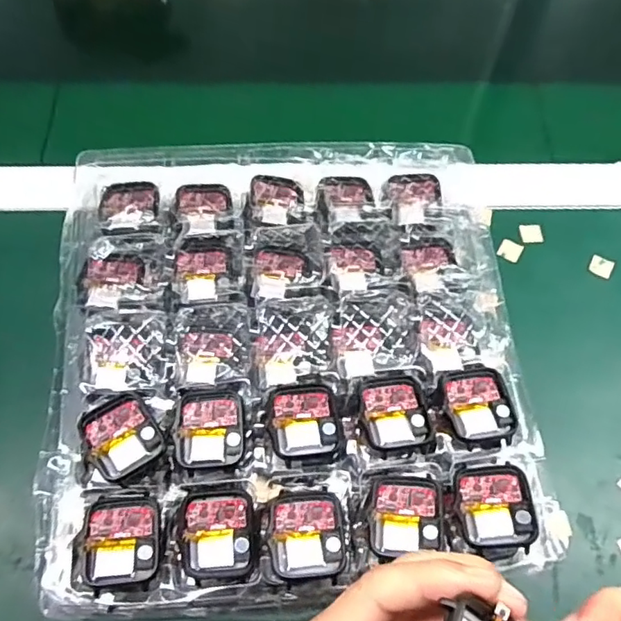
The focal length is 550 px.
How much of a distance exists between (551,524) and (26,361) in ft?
1.254

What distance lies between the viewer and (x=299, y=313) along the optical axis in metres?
0.333

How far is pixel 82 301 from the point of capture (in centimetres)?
33.7

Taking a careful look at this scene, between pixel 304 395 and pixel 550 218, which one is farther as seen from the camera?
pixel 550 218

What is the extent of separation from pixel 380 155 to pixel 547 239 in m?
0.144

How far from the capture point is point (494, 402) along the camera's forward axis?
30.3 centimetres

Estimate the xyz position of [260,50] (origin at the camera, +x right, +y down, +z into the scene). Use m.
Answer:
(-0.097, -0.496, 1.158)

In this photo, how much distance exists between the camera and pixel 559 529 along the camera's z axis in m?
0.317

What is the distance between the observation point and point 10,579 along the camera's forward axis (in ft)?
1.003

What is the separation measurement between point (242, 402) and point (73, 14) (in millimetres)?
1023

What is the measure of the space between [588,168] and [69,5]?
985mm

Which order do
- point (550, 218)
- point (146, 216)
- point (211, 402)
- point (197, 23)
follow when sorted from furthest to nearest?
point (197, 23) → point (550, 218) → point (146, 216) → point (211, 402)

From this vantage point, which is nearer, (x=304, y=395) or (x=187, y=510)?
(x=187, y=510)

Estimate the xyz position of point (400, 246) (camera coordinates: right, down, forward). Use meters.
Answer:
(0.058, -0.038, 0.362)

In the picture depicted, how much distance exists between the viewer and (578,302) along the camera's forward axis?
15.71 inches

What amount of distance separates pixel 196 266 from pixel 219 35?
0.912 metres

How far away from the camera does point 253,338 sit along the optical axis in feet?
1.073

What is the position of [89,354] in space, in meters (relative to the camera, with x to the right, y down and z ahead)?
(-0.130, 0.028, 0.322)

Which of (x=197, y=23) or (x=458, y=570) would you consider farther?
(x=197, y=23)

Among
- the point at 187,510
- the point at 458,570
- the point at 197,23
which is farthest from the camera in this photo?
the point at 197,23

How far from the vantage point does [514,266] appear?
414mm

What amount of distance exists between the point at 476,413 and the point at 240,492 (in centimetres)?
13.7

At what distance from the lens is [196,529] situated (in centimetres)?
26.9
